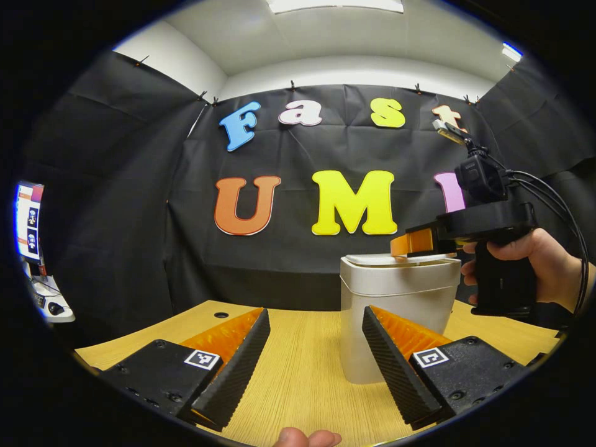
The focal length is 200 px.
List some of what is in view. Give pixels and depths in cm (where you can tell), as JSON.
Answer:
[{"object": "white plastic desktop garbage bin", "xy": [398, 310]}, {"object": "wooden worktop", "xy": [302, 372], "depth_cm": 28.6}]

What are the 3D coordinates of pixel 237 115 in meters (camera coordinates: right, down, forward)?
(-0.330, -0.630, 0.857)

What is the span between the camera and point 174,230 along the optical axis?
764mm

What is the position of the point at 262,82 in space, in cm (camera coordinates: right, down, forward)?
(-25.2, -98.3, 91.3)

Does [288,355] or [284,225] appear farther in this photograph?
[284,225]

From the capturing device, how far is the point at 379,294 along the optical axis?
0.731 ft

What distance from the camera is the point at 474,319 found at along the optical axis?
1.197 feet

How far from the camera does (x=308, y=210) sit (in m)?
0.755

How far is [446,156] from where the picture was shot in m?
0.672

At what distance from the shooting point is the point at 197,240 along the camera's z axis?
0.770m

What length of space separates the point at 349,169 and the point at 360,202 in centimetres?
16.1

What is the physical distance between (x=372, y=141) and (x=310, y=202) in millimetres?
408

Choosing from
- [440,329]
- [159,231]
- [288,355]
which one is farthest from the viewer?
[159,231]

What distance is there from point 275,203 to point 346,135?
456mm

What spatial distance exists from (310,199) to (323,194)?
5.8 centimetres

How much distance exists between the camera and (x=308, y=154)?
0.786m

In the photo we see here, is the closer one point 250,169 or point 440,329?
point 440,329

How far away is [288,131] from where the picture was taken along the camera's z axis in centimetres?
81.6
